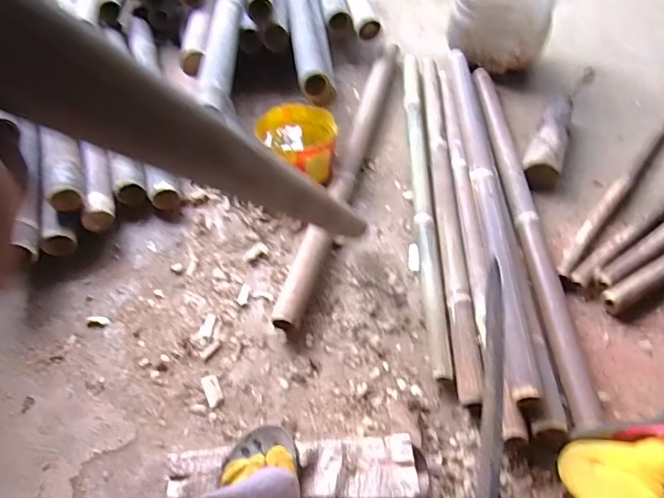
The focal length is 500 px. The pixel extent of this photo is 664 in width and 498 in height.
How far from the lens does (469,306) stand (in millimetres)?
761

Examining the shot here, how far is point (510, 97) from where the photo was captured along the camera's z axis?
1131mm

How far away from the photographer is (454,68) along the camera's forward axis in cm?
110.3

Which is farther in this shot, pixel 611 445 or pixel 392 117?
pixel 392 117

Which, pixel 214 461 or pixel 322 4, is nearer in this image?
pixel 214 461

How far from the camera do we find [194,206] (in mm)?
907

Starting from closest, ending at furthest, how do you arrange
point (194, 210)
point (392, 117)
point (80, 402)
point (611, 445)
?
point (611, 445)
point (80, 402)
point (194, 210)
point (392, 117)

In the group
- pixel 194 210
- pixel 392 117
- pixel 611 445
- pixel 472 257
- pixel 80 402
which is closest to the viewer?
pixel 611 445

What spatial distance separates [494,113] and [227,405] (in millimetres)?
767

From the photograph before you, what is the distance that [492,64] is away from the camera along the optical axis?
1.125 metres

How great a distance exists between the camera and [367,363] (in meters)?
0.738

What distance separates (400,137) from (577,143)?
37.7cm

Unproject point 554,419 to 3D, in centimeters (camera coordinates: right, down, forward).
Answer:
(28.2, 21.5, 63.0)

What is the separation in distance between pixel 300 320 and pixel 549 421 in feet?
1.182

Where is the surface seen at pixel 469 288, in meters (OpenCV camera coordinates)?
(0.215, 0.062, 0.778)

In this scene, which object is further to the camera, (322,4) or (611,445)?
(322,4)

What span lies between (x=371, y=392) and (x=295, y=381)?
0.110 m

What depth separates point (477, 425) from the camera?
26.63 inches

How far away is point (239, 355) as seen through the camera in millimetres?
743

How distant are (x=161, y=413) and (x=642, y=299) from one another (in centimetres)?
73.3

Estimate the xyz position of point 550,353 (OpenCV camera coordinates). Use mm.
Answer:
(314, 150, 715)

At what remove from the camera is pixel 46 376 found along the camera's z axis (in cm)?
71.9

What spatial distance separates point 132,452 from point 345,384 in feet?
0.984
